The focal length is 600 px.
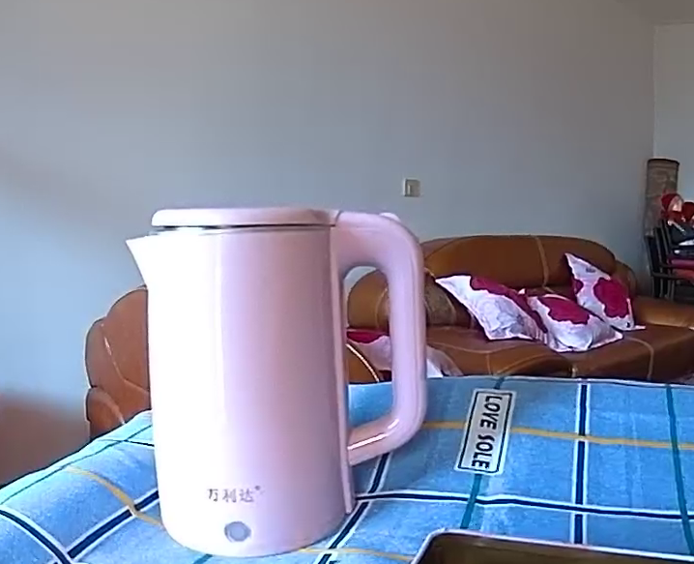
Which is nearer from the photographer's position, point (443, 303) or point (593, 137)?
point (443, 303)

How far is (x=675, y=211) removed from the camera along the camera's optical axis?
12.452 ft

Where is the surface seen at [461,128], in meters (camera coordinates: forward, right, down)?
(3.100, 0.588, -0.849)

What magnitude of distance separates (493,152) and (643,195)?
1761 mm

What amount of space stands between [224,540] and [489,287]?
2266mm

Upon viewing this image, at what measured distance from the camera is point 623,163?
4034mm

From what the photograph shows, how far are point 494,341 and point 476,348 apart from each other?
6.52 inches

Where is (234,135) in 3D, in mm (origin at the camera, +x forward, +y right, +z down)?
(2395, -474, -618)

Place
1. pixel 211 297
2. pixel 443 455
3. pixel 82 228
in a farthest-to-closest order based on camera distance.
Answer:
1. pixel 82 228
2. pixel 443 455
3. pixel 211 297

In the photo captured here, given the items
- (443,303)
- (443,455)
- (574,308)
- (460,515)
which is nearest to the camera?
(460,515)

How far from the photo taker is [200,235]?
337 millimetres

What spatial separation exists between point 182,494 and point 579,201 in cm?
380.7

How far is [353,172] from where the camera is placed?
2739 millimetres

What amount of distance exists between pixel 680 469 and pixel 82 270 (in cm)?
211.2

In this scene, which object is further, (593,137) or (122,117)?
(593,137)

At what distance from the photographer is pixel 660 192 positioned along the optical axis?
4.158 m

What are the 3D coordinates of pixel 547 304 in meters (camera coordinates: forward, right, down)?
(2.634, 0.922, 0.085)

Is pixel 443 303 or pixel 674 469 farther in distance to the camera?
pixel 443 303

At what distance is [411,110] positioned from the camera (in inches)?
114.34

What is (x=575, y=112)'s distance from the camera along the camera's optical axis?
3674 millimetres

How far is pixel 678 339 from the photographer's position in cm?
279.5

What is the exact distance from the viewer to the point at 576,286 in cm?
302.8

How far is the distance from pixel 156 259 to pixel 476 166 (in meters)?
3.001
